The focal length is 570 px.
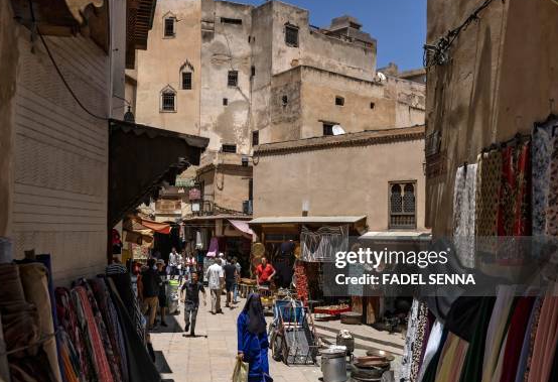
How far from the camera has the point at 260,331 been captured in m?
7.84

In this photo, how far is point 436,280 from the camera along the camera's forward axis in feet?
15.3

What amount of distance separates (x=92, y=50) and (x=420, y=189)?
13.4m

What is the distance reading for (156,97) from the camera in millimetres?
36003

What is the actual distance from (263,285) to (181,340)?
133 inches

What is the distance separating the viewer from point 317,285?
57.3 ft

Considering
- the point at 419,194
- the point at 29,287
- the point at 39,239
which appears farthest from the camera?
the point at 419,194

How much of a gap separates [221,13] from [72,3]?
34.5m

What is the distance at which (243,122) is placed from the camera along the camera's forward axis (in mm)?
35440

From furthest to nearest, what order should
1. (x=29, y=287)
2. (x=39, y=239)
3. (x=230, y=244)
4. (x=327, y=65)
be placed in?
1. (x=327, y=65)
2. (x=230, y=244)
3. (x=39, y=239)
4. (x=29, y=287)

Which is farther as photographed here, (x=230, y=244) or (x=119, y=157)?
(x=230, y=244)

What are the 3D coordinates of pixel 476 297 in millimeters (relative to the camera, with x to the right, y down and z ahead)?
(1146, 618, 3322)

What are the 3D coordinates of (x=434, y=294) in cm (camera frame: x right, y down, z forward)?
(115, 77, 423)

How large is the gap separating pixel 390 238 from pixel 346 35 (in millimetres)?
26327

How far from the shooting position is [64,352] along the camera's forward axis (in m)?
2.39

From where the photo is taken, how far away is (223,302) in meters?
18.8

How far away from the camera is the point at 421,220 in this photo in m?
16.7

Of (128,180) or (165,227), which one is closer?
(128,180)

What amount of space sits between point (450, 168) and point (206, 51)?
31904 millimetres

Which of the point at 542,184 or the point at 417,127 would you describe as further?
the point at 417,127

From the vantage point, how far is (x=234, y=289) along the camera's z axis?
18011mm

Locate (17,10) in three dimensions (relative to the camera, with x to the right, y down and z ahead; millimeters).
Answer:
(-1396, -963, 3029)

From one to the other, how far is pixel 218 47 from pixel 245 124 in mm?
5245
